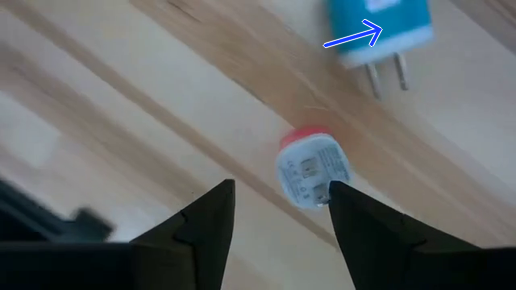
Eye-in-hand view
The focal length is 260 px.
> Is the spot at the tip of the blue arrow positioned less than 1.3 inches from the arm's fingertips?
No
